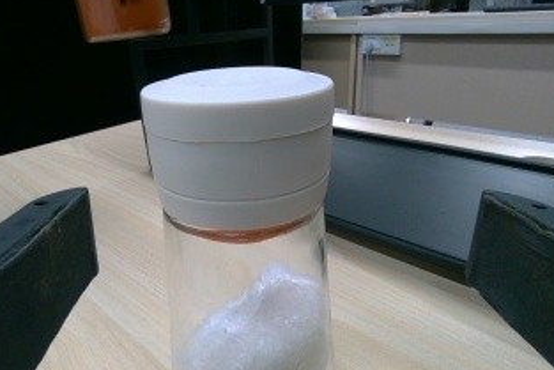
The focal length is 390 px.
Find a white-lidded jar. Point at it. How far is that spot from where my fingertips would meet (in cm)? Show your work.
Where the fingertips would meet: pixel (274, 196), depth ~ 11.2 cm
White-lidded jar: pixel (238, 121), depth ~ 9.7 cm
Forward = object depth - fingertip depth = 9.7 - 11.2 = -1.5 cm
Right of the fingertips ~ -1.0 cm
Down from the fingertips ~ -2.0 cm
Distance = sqrt(forward**2 + right**2 + down**2) = sqrt((-1.5)**2 + (-1.0)**2 + (-2.0)**2) = 2.7 cm
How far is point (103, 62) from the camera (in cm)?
142.3
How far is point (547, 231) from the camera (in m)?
0.072
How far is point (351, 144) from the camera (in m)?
0.485
